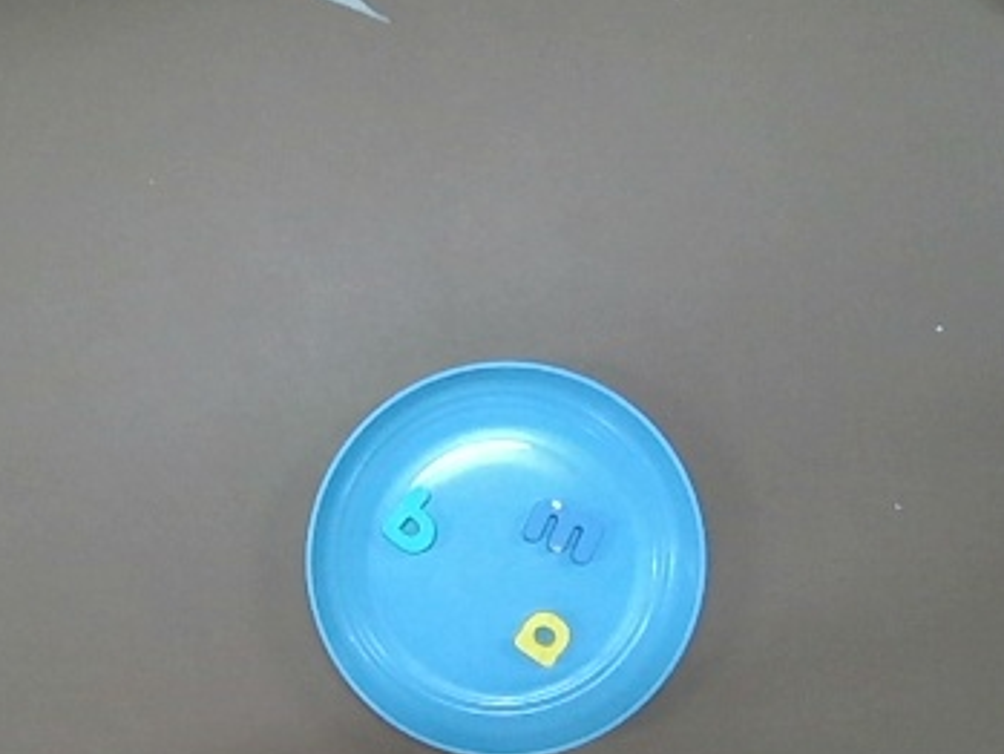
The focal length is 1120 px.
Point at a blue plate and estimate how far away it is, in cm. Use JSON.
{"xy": [507, 551], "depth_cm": 56.8}
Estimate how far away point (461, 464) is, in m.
0.568
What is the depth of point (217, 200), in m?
0.577
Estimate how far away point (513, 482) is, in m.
0.567
